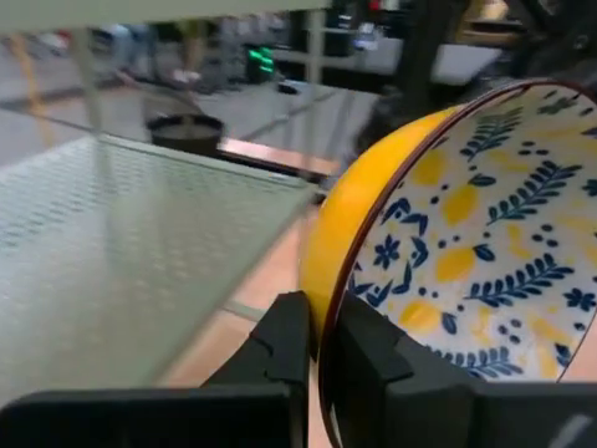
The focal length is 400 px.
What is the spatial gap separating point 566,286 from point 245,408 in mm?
158

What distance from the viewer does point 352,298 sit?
0.094 m

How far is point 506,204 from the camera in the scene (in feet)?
0.496

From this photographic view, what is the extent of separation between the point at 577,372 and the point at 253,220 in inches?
13.68

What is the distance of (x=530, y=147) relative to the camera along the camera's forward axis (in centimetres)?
13.6

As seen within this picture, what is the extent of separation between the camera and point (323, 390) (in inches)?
3.48

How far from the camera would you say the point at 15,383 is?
155 mm

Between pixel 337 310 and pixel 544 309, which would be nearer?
pixel 337 310

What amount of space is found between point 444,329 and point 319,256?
3.40 inches

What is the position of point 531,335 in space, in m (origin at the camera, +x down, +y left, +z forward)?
(0.042, -0.087, 0.156)

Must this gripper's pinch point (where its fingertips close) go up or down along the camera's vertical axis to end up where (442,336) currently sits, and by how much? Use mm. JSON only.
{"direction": "down", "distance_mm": 23}

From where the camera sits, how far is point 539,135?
13.1 cm

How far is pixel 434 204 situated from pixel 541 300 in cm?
5.6

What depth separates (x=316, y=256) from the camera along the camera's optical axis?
3.87 inches

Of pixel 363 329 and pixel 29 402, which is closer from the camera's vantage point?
pixel 29 402

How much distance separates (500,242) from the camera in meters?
0.156

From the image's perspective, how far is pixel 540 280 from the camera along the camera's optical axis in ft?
0.512

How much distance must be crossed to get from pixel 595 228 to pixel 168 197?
0.884ft

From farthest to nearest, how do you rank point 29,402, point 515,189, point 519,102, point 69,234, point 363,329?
point 69,234
point 515,189
point 519,102
point 363,329
point 29,402

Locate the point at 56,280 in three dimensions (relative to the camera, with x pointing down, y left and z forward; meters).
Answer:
(0.032, 0.135, 0.214)

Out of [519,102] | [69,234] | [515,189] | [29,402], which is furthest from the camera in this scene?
[69,234]

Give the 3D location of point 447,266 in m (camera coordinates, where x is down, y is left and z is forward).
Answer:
(0.017, -0.057, 0.158)

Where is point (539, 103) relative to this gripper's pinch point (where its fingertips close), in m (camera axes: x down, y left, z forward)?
(-0.054, -0.066, 0.009)

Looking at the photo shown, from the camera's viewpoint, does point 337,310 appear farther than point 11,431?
Yes

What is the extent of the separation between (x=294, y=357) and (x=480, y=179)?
10.9cm

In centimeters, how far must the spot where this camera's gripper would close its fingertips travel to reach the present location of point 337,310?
2.6

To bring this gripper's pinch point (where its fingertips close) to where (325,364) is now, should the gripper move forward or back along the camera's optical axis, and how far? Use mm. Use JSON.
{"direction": "back", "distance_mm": 23}
